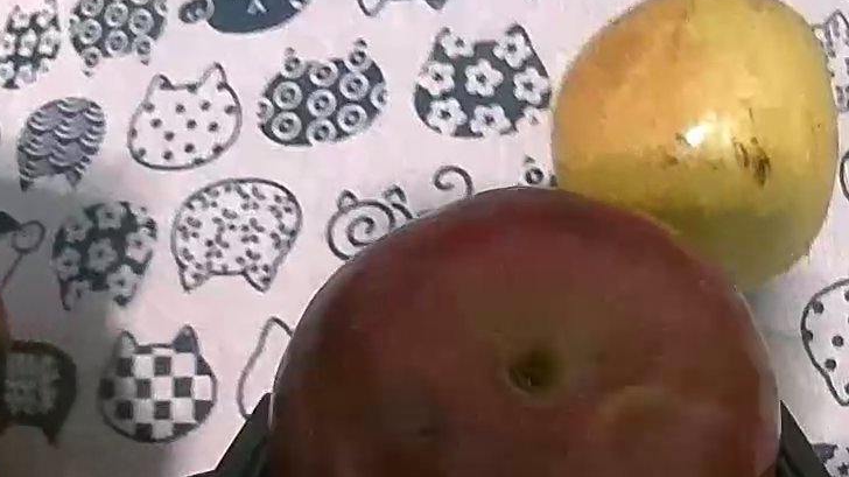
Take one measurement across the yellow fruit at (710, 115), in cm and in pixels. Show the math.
Real size ≈ 6.5 cm
Opposite edges: (585, 46), (833, 183)
Size in pixels = √((833 − 585)² + (183 − 46)²) = 283 px
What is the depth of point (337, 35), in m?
0.221
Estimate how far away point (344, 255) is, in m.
0.202
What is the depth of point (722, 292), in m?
0.097
